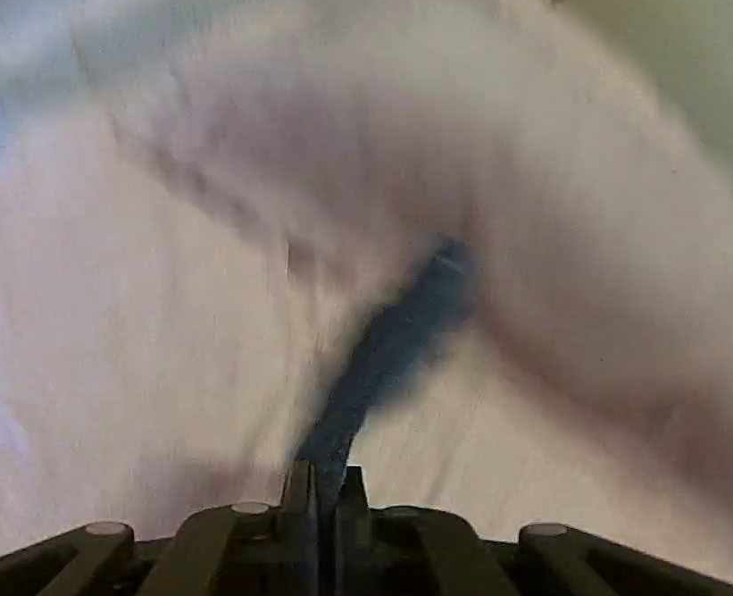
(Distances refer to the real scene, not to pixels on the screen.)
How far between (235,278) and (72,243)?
99mm

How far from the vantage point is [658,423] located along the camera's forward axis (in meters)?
0.456

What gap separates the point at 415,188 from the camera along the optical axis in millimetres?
429

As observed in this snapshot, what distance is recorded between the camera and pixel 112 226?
1.219ft

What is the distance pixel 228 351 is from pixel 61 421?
0.103 meters

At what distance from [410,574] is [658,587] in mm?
39

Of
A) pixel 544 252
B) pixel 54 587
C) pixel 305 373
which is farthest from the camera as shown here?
pixel 544 252

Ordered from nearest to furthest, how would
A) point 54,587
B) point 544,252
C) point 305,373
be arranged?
point 54,587
point 305,373
point 544,252

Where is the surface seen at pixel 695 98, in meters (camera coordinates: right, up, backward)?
(0.926, 0.562, -1.671)

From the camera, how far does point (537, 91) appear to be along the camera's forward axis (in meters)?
0.516

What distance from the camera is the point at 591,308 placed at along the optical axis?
445 mm

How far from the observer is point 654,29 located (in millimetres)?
1619

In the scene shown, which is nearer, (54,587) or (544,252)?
(54,587)

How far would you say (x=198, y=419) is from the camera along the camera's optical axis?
1.116ft

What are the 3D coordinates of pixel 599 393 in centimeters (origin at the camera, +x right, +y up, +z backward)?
(16.4, -6.6, -45.0)

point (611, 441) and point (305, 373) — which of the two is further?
point (611, 441)

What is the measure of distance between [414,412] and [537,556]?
31.7 cm

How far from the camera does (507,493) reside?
403mm

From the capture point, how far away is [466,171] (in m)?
0.431

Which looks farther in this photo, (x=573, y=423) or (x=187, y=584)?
(x=573, y=423)

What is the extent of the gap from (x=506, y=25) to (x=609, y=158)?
0.161 meters

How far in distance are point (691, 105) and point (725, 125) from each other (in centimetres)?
11.4

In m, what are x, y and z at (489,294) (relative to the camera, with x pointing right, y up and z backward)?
(0.081, 0.003, -0.440)
